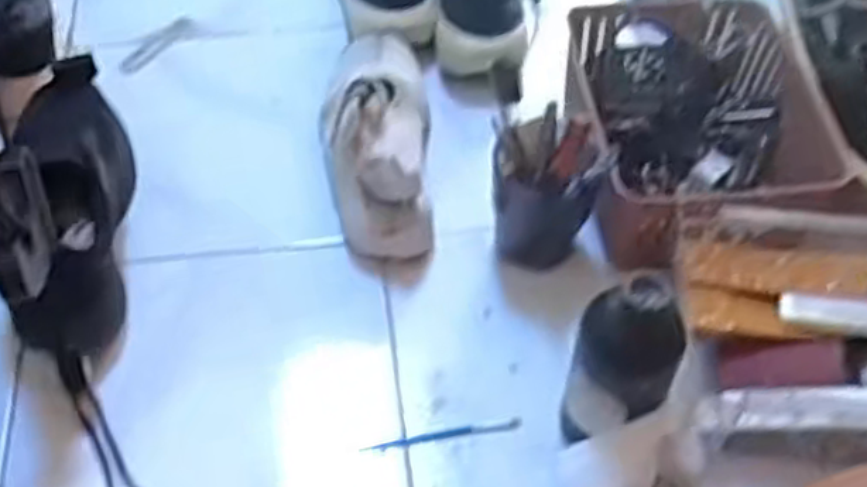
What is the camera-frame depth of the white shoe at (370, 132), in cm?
86.9
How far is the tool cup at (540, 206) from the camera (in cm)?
77.5
